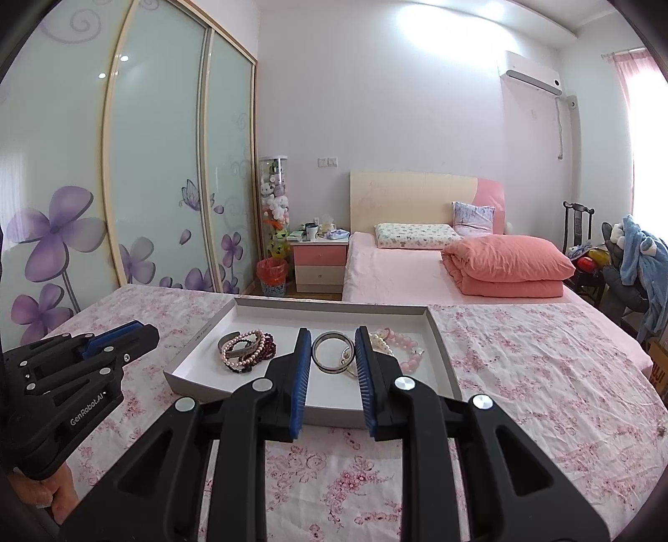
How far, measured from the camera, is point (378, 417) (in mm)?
66

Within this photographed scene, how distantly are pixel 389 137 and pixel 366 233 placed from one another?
904mm

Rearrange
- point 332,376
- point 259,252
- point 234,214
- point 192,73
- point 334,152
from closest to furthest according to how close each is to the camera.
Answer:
point 332,376 < point 192,73 < point 234,214 < point 334,152 < point 259,252

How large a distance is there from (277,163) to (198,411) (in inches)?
88.34

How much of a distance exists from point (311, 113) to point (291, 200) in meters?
0.85

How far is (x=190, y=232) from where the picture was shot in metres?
1.39

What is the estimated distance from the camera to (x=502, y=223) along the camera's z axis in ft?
6.60

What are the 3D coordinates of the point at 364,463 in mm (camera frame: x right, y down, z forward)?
(27, 170, 179)

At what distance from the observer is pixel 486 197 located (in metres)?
2.01

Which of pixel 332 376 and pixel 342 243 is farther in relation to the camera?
pixel 342 243

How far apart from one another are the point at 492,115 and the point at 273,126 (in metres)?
2.12

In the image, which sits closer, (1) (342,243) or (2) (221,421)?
(2) (221,421)

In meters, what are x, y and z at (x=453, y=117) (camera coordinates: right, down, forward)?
(1.105, -1.408, 1.879)

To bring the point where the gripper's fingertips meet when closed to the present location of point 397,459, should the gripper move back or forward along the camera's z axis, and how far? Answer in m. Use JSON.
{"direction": "forward", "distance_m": 0.051}

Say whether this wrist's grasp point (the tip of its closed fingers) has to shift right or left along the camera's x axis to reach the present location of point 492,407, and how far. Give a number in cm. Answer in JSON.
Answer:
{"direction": "right", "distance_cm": 4.7}

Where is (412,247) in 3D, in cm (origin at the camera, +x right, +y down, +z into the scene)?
(57.1, -17.0, 180.8)

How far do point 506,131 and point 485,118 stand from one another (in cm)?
25.9

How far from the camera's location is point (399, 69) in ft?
5.83

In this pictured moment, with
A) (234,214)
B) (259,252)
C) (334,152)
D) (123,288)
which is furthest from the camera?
(259,252)

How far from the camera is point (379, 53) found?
5.691ft

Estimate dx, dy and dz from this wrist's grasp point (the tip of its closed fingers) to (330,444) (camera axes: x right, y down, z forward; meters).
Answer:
(-0.004, 0.127, 0.072)

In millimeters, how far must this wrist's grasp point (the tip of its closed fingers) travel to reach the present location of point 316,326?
270

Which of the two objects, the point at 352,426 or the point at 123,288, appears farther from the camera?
the point at 123,288

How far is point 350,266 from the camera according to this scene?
5.146ft

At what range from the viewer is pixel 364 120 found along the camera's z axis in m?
2.00

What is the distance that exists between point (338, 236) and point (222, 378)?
1922mm

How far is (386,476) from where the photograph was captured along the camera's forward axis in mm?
164
